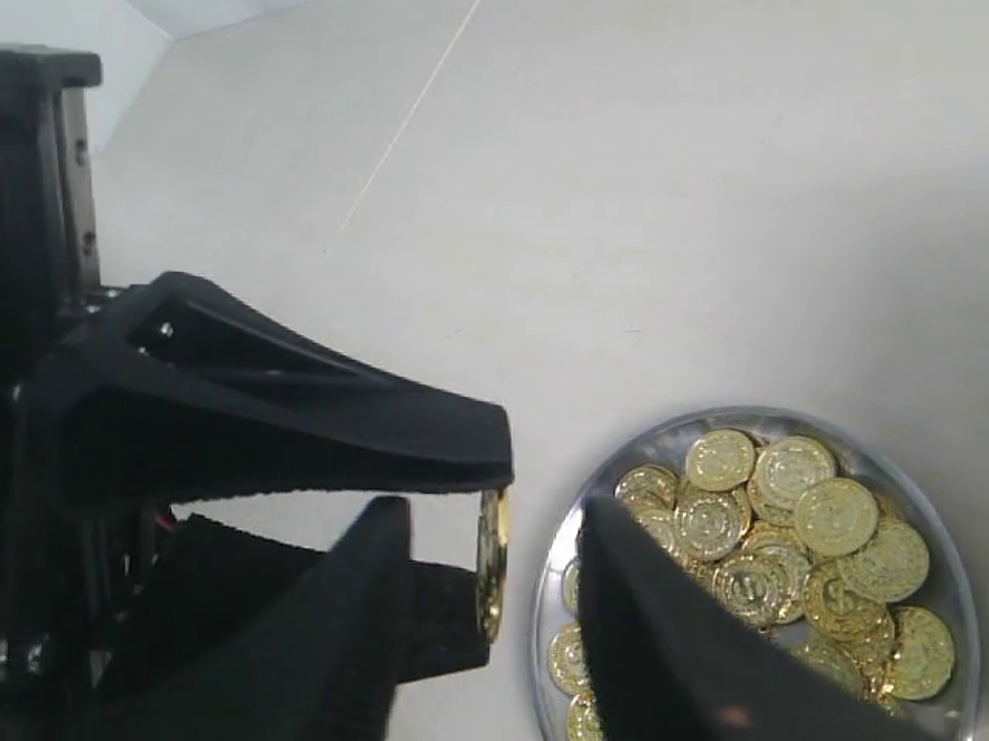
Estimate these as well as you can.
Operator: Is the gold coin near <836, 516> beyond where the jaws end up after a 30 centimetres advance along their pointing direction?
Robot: no
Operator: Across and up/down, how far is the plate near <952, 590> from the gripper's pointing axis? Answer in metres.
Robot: Shift 0.175 metres to the right and 0.116 metres down.
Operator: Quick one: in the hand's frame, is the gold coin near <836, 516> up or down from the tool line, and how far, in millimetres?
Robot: Move the gripper 109 millimetres down.
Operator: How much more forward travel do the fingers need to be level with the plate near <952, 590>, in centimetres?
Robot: It's 13.4 centimetres.
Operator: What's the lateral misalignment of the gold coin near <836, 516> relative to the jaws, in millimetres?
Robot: I'd say 147 millimetres to the right.
